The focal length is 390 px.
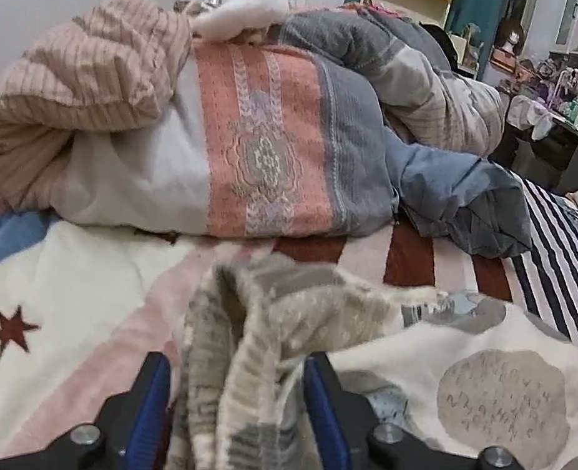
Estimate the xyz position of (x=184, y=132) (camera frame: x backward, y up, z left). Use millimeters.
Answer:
(-387, 111, 109)

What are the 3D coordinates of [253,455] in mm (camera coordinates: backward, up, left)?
(-83, -54, 7)

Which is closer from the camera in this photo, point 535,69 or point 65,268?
point 65,268

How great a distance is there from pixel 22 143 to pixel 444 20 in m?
2.847

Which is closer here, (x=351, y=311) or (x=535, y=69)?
(x=351, y=311)

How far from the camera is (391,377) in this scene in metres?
0.148

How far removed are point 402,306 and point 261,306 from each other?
123 mm

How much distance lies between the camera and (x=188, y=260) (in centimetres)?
36.8

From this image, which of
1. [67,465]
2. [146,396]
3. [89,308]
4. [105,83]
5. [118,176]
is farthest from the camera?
[118,176]

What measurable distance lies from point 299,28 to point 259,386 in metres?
0.564

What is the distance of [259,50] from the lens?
0.447 meters

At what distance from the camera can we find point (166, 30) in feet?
1.249

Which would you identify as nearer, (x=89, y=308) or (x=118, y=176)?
(x=89, y=308)

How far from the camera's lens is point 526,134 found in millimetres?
1865

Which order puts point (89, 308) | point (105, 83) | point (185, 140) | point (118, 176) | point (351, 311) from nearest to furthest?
point (351, 311), point (89, 308), point (105, 83), point (118, 176), point (185, 140)

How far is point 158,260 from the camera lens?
35.4 centimetres

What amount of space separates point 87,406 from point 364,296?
0.625 feet

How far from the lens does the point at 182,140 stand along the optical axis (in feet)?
1.256

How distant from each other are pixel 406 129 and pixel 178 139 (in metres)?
0.483

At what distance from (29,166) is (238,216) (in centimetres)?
23.3

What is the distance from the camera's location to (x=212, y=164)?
0.387 meters

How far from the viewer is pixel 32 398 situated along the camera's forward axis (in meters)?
0.197

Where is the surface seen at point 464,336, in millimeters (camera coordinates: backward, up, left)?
(-201, -56, -104)
